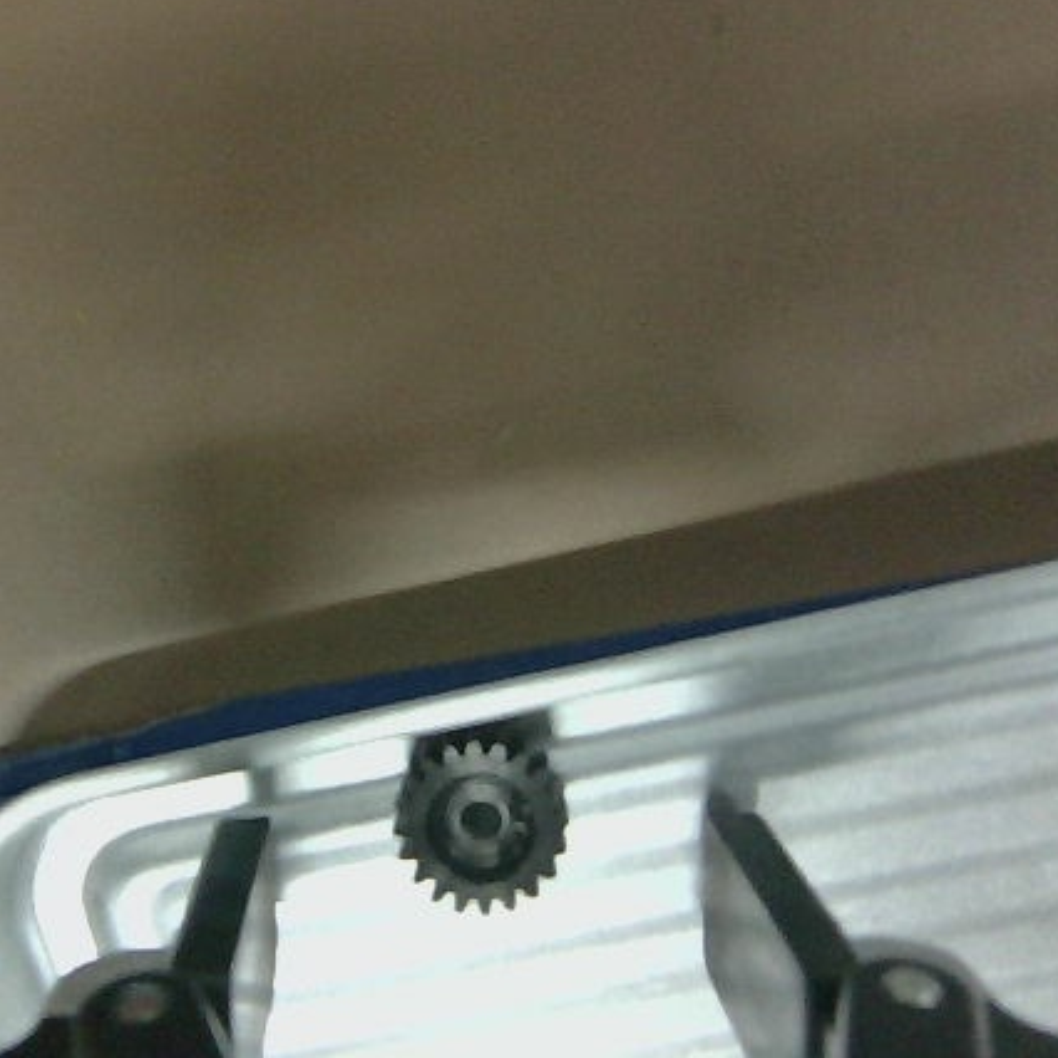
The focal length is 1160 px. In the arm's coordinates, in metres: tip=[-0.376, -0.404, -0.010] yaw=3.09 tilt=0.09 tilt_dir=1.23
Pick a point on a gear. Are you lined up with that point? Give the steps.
Gear: at (480, 810)
Spot straight below the gripper: (485, 877)
Gap right in the image ≈ -0.001 m
Gap up in the image ≈ 0.016 m
Image right, in the arm's axes = (cos(yaw), sin(yaw)) = (cos(3.09), sin(3.09)) = (-0.999, 0.052)
Image up, in the arm's axes = (-sin(yaw), cos(yaw)) = (-0.052, -0.999)
Move = gap right × image right + gap up × image up = -0.001 × (-0.999, 0.052) + 0.016 × (-0.052, -0.999) = (0.000, -0.016) m
Goal = tip + move = (-0.376, -0.404) + (0.000, -0.016) = (-0.376, -0.420) m
Length of the move = √(0.000² + (-0.016)²) = 0.016 m
Lined up (within 0.02 m)? 0.016 < 0.02, so yes
